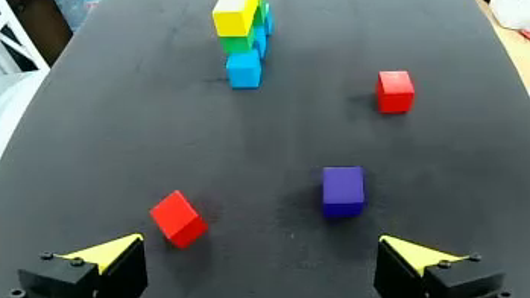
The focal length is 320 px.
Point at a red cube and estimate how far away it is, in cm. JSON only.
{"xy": [175, 215], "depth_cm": 23.7}
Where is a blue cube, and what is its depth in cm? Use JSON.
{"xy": [242, 64], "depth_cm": 32.6}
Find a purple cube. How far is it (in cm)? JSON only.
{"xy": [343, 193], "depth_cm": 22.9}
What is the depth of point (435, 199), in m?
0.242
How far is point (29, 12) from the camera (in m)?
1.403
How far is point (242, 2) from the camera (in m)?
0.296
